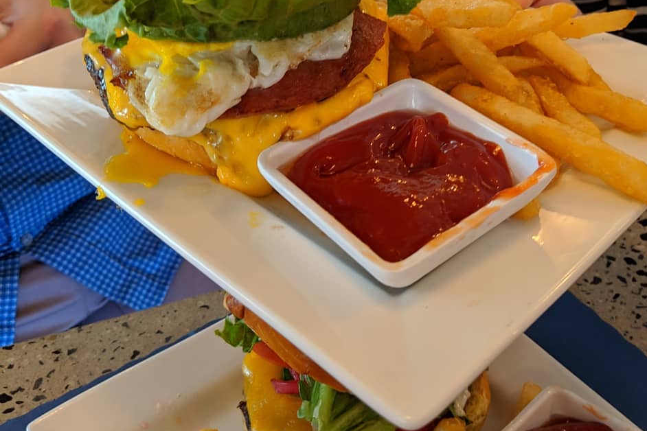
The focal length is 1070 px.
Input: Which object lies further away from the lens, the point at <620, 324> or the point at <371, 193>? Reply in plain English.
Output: In this photo, of the point at <620, 324> and the point at <371, 193>, the more distant one is the point at <620, 324>.
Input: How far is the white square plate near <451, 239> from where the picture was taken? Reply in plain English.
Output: The depth at the white square plate near <451, 239> is 33.9 centimeters.
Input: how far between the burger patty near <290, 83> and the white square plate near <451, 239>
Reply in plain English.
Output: The segment joining the burger patty near <290, 83> and the white square plate near <451, 239> has a length of 8.5 centimeters.
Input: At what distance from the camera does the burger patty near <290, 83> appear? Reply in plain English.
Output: The burger patty near <290, 83> sits 38.3 centimeters from the camera.
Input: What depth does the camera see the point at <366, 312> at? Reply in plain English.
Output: Relative to the camera, the point at <366, 312> sits at a depth of 33.5 centimeters.
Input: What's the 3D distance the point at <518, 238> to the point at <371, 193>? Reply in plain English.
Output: The point at <518, 238> and the point at <371, 193> are 5.2 centimeters apart.
